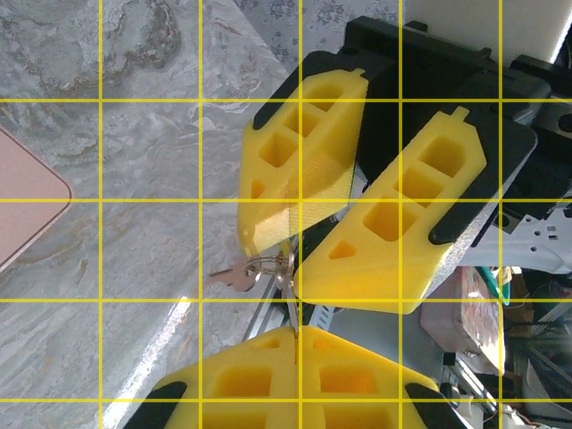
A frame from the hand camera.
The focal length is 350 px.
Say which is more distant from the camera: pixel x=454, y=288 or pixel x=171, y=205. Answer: pixel x=454, y=288
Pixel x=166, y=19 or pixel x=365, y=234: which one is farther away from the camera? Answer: pixel x=166, y=19
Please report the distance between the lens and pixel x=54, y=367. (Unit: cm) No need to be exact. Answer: 29 centimetres
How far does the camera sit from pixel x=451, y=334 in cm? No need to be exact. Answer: 75 centimetres
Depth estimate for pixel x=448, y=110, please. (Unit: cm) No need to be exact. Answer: 10 centimetres
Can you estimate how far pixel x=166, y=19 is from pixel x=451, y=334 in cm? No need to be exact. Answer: 78 centimetres
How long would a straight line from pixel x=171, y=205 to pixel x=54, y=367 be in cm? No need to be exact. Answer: 19 centimetres
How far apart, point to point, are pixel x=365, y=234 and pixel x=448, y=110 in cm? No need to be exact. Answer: 4 centimetres
